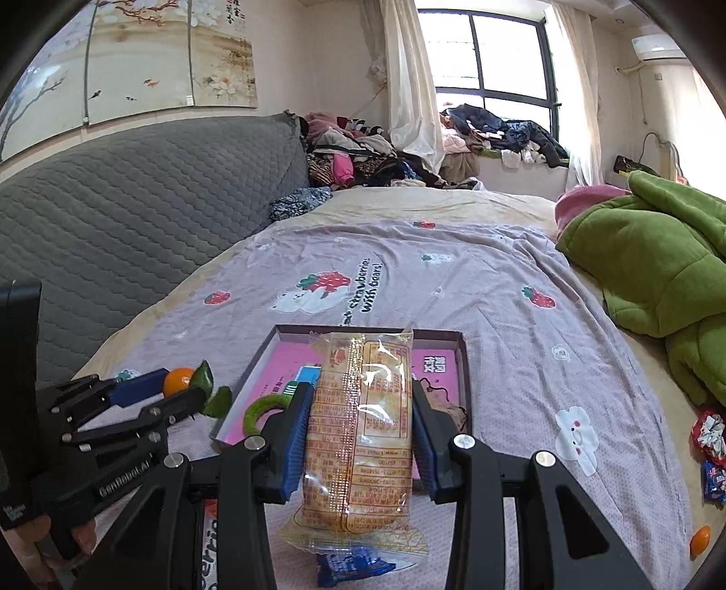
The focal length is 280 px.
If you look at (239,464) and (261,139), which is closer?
(239,464)

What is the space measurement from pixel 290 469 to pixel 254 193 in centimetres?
130.8

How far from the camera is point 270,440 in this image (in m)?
0.079

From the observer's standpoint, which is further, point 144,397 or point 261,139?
point 261,139

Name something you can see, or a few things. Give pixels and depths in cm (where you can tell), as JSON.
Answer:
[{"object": "green ring", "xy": [261, 410]}, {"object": "small orange fruit", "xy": [700, 540]}, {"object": "tangerine", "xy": [179, 380], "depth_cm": 16.7}, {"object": "box", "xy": [462, 363], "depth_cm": 36.3}, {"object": "blue wrapper", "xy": [349, 564]}]

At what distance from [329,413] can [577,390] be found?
1.238 ft

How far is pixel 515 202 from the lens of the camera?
110.7 centimetres

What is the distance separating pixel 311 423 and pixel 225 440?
0.928 feet

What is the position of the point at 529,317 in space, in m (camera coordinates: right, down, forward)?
(0.297, 0.000, 0.425)

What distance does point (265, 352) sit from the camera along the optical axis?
0.421 metres

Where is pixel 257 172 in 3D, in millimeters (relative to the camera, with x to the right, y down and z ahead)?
(-492, -691, 1138)

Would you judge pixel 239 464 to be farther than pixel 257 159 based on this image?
No

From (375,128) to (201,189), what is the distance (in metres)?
1.782

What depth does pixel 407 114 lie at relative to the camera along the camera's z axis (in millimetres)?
1863

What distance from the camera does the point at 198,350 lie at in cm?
45.6

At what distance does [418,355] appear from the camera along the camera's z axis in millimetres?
400

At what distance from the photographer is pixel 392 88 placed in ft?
5.765

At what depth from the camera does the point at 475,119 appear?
7.038 ft
